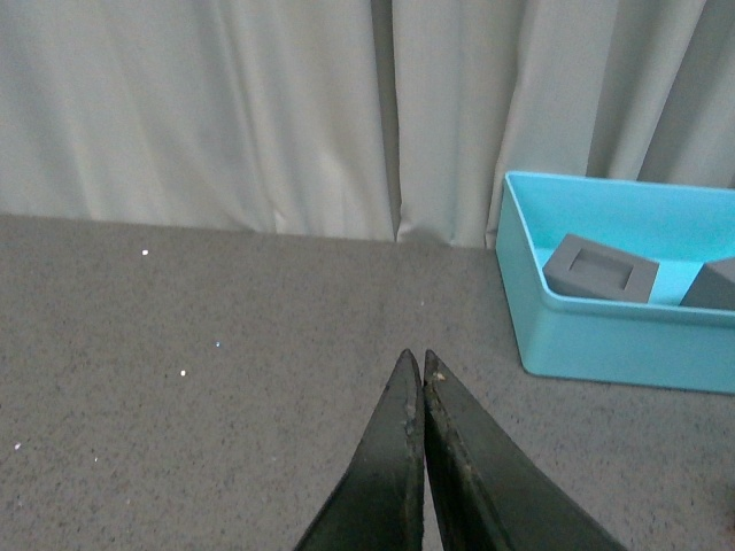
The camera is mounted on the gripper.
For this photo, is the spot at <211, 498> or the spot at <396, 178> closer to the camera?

The spot at <211, 498>.

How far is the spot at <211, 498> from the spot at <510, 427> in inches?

I'd say 9.5in.

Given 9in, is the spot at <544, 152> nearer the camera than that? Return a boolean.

false

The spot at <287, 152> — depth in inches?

Roughly 22.0in from the viewpoint.

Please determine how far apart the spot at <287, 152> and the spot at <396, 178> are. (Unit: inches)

Estimated: 5.4in.

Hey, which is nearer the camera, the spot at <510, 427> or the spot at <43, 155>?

The spot at <510, 427>, it seems.

